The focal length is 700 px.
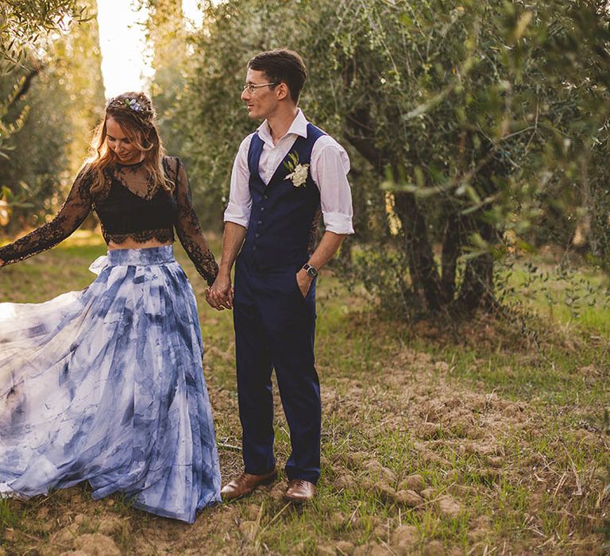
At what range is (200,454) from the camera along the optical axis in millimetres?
3947

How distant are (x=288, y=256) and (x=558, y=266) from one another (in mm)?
3514

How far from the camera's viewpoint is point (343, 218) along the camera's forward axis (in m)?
3.71

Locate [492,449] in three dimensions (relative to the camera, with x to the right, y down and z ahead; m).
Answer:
(1.21, 1.10, 4.51)

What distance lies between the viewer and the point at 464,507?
148 inches

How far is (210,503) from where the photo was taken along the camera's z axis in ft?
12.8

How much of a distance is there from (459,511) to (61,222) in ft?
9.06

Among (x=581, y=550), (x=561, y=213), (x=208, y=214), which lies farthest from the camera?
(x=208, y=214)

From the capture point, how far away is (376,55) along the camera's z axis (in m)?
7.10

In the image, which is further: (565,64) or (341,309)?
(341,309)

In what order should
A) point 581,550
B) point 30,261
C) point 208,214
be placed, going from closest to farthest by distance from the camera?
point 581,550, point 30,261, point 208,214

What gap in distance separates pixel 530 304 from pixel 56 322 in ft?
21.2

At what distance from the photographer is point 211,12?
25.5 ft

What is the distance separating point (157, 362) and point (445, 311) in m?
4.47

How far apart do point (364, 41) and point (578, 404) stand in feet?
13.7

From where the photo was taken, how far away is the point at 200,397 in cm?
407

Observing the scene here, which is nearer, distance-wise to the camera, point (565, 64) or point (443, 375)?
point (565, 64)

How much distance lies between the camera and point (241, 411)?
4137 mm

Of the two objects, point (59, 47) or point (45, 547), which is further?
point (59, 47)

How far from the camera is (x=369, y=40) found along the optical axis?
6.59 meters

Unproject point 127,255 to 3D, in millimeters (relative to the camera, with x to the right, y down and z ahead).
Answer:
(-1030, -131, 4055)

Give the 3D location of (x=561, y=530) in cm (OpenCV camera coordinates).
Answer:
(130, 128, 354)

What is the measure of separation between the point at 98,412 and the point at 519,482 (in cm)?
244
